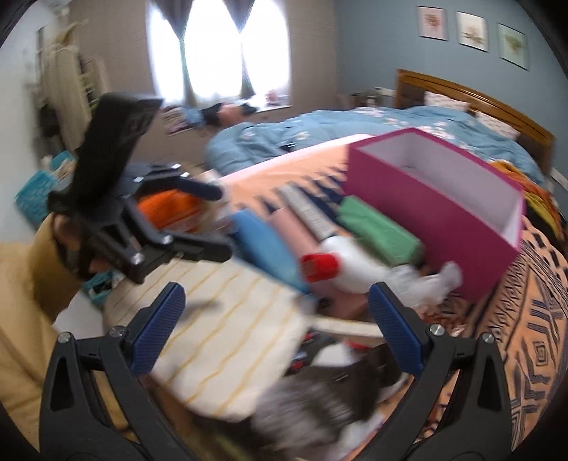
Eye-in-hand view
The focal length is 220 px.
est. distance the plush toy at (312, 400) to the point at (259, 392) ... 1.7 in
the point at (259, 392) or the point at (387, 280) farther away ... The point at (387, 280)
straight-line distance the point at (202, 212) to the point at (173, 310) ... 7.4 in
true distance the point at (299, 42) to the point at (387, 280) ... 110.2 in
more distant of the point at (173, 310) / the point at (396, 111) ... The point at (396, 111)
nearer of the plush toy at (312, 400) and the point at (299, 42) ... The plush toy at (312, 400)
